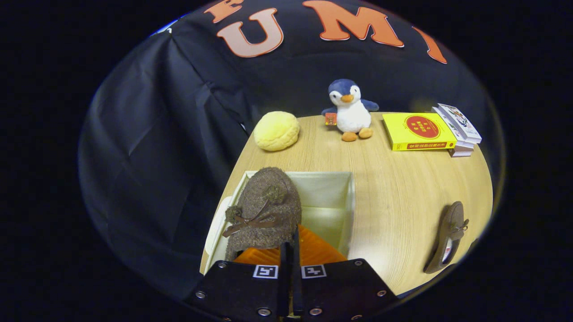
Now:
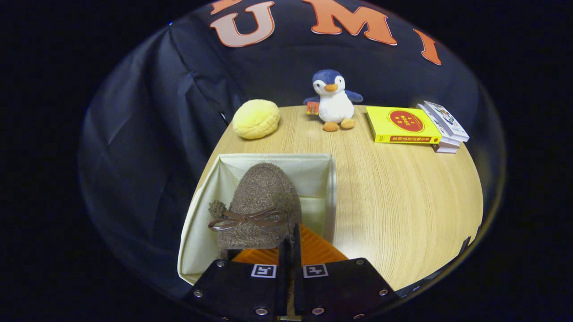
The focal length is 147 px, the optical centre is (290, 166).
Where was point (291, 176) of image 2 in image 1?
[312, 189]
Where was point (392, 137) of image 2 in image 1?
[409, 145]
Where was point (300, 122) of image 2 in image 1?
[319, 132]
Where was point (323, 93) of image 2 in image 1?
[340, 104]
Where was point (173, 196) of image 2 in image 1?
[196, 204]
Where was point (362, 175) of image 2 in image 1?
[380, 184]
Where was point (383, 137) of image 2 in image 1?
[400, 145]
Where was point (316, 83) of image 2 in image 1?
[332, 94]
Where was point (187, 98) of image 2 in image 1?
[206, 109]
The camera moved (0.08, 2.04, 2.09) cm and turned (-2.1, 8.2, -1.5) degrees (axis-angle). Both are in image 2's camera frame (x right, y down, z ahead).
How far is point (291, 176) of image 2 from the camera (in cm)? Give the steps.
Same point in image 1: (312, 189)
Lens distortion: small
Corrected for the turn = (312, 189) rotated by (2.1, -8.2, 1.5) degrees = (290, 184)
Disparity in y = 184 − 176 = 8 px, too small to triangulate
Depth by eye ≈ 24.1 cm
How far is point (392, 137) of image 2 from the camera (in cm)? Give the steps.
Same point in image 1: (409, 145)
Lens distortion: too large to triangulate
Depth by eye ≈ 35.9 cm
